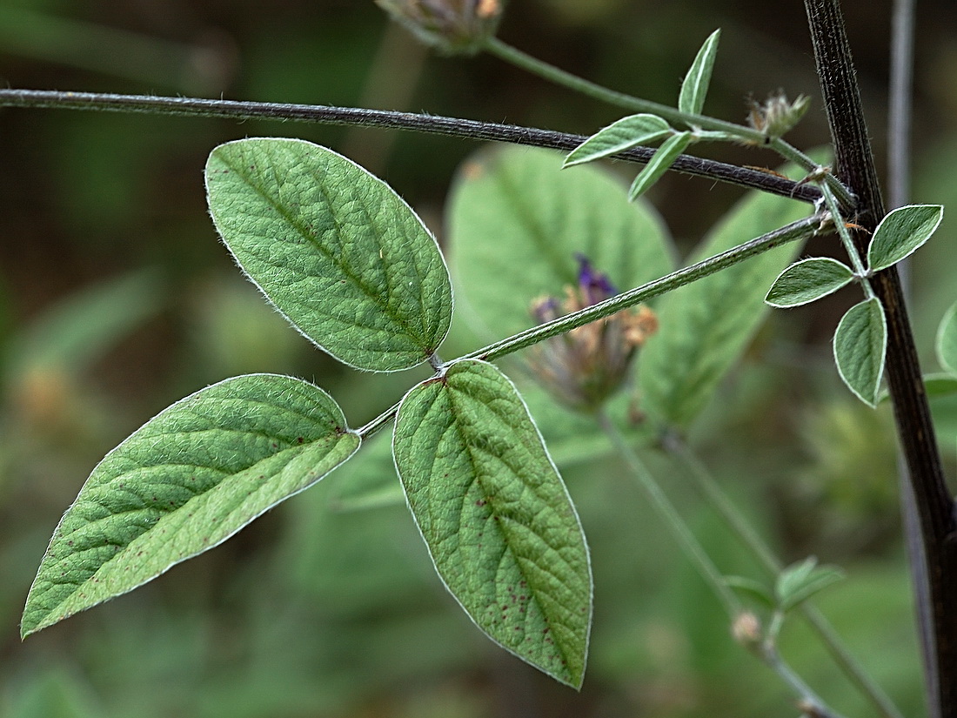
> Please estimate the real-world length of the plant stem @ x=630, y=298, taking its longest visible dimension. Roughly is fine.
Estimated 2 in.
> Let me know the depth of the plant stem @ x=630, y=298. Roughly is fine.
About 6 in from the camera.
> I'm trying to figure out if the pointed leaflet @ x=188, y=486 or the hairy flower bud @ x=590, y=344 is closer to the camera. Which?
It's the pointed leaflet.
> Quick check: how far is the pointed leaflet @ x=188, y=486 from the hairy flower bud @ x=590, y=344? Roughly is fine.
Around 3 in, point to point.
